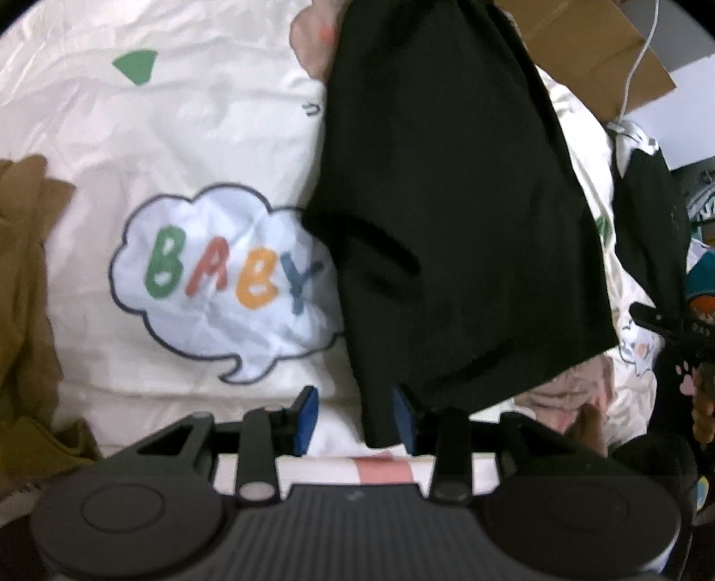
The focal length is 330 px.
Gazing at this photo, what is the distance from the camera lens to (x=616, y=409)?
35.0 centimetres

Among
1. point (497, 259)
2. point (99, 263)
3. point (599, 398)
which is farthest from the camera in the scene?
point (599, 398)

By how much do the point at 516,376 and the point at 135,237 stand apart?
0.323m

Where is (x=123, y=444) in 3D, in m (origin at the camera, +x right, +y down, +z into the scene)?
(-0.149, 0.083, 0.166)

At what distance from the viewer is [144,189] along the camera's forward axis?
0.187 meters

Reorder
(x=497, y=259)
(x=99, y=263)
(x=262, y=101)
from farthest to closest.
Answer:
(x=497, y=259) → (x=262, y=101) → (x=99, y=263)

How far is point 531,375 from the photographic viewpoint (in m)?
0.276

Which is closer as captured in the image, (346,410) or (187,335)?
(187,335)

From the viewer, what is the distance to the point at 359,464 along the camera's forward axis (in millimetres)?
223

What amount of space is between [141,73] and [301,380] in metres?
0.291

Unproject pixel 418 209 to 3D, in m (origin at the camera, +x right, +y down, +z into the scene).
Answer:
(0.048, -0.079, 0.236)

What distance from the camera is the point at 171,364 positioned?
18.6cm

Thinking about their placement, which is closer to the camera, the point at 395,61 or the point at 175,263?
the point at 175,263

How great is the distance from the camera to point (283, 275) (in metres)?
0.220

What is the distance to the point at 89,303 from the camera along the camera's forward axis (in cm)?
17.1

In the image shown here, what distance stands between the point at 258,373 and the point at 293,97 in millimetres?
218

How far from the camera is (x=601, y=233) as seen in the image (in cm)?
35.2

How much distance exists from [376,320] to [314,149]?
0.461 ft

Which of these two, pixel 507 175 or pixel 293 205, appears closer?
pixel 293 205

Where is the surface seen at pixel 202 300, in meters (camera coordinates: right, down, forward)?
(-0.097, -0.010, 0.199)

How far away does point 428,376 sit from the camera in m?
0.236

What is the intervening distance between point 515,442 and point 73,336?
0.812ft

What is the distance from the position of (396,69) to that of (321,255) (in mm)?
193
